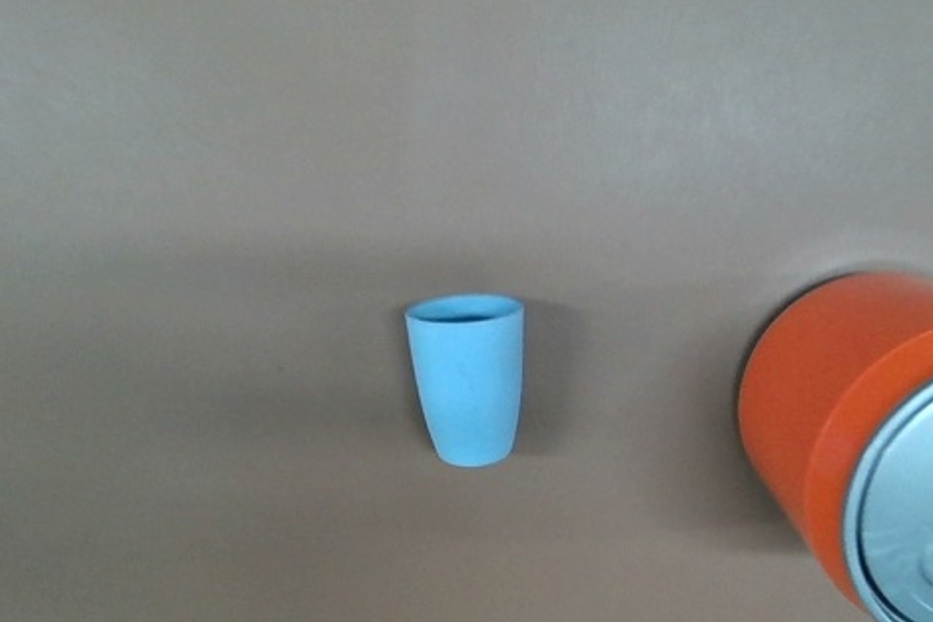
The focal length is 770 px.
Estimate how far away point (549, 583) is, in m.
0.61
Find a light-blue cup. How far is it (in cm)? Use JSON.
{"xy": [467, 335], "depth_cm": 49.2}
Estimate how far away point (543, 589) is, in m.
0.62
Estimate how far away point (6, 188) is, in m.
0.55
